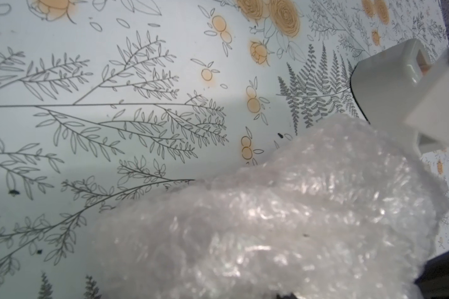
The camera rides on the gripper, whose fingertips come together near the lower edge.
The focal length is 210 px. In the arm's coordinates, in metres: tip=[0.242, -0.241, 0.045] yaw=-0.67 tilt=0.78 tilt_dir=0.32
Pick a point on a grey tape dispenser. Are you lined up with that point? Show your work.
Grey tape dispenser: at (383, 83)
Going straight down, the gripper lands at: (175, 281)
Error right in the image ≈ 0.207 m
Error up in the image ≈ 0.156 m
Image right, in the arm's axes = (cos(yaw), sin(yaw)) = (cos(-0.67), sin(-0.67)) = (0.784, -0.621)
Image up, in the arm's axes = (-sin(yaw), cos(yaw)) = (0.621, 0.784)
Move = error right * image right + error up * image up = 0.207 * (0.784, -0.621) + 0.156 * (0.621, 0.784) = (0.259, -0.006) m
Goal = tip + move = (0.242, -0.241) + (0.259, -0.006) = (0.501, -0.247) m
Distance to move = sqrt(0.259^2 + (-0.006)^2) = 0.259 m
Lined up (within 0.02 m)? 0.259 >= 0.02, so no
